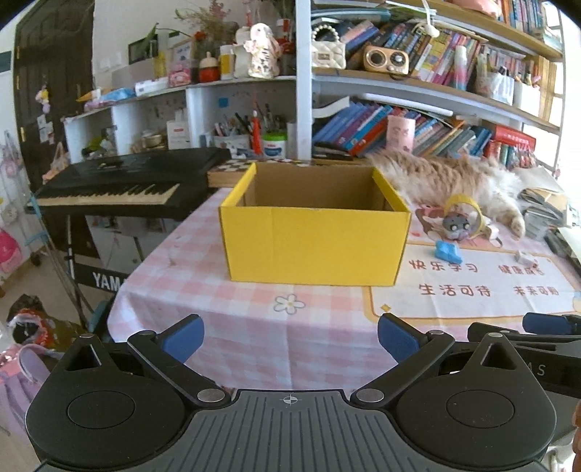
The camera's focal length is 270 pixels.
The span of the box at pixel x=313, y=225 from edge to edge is 9.3 in.
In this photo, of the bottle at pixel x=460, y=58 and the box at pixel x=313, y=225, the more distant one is the bottle.
